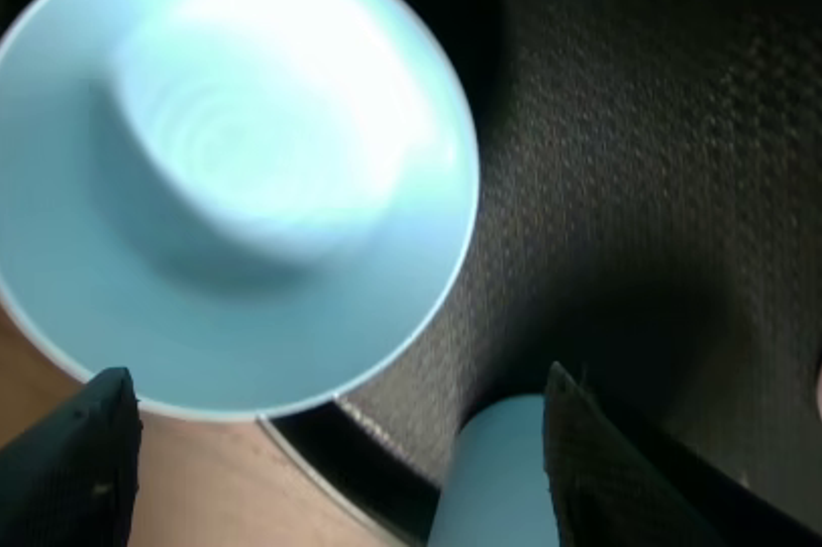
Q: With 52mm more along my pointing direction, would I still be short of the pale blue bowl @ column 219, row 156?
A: Yes.
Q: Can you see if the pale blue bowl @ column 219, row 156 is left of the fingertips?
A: Yes.
